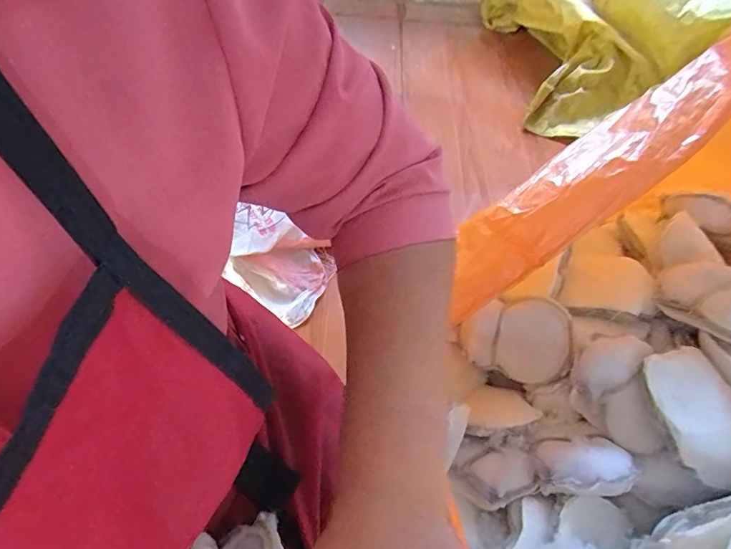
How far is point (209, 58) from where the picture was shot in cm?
16.1

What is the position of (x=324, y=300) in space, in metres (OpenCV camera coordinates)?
(-0.095, 0.059, 0.973)

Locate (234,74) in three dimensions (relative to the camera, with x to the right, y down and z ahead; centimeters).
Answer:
(-5.2, -7.9, 16.9)

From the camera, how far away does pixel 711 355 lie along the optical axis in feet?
2.145

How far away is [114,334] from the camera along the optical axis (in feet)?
0.496

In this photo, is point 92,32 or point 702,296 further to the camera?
point 702,296

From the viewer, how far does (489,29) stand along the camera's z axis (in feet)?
5.669

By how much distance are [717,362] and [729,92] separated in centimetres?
34.8

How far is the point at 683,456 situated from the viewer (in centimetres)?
60.3

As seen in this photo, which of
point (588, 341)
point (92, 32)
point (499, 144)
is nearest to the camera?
point (92, 32)

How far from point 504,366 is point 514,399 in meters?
0.060

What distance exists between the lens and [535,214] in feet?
1.941

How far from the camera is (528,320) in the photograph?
2.349ft

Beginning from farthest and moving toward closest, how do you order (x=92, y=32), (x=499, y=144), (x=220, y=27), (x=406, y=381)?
(x=499, y=144)
(x=406, y=381)
(x=220, y=27)
(x=92, y=32)

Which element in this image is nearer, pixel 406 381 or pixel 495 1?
pixel 406 381

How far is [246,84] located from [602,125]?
25.13 inches

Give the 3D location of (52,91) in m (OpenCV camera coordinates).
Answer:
(-0.103, -0.060, 0.134)

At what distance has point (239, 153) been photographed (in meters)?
0.186

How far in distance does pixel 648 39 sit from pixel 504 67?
1.355 ft

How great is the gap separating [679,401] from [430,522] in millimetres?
553

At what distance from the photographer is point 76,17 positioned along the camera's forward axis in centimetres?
13.0

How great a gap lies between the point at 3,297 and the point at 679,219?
0.957m

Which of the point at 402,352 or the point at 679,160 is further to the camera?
the point at 679,160
